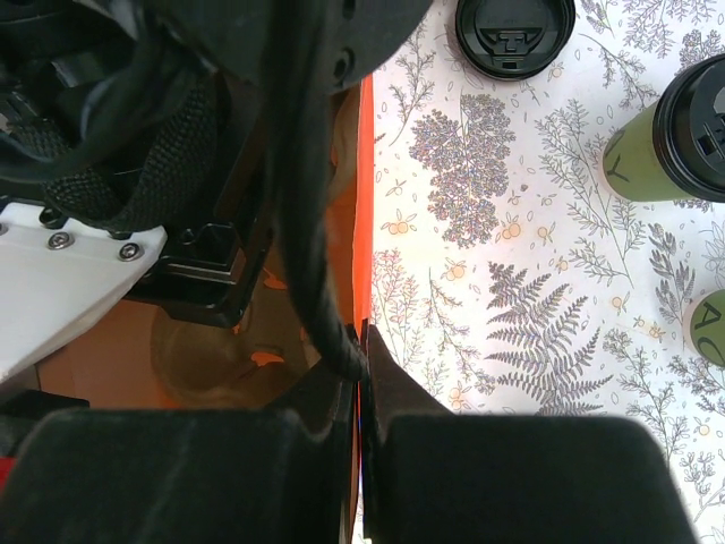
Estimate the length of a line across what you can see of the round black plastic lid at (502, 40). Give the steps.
Physical size ≈ 8.7 cm
Edges: (458, 40), (568, 40)
Apparent size = 568 - 458 = 110 px
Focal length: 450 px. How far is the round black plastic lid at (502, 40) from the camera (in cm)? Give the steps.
Distance from the camera = focal length · physical size / apparent size = 450 · 8.7 / 110 = 35.6 cm
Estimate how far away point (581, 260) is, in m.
0.381
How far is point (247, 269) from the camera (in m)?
0.132
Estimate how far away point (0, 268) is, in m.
0.107
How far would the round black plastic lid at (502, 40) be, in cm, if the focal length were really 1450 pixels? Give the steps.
Distance from the camera = focal length · physical size / apparent size = 1450 · 8.7 / 110 = 114.7 cm
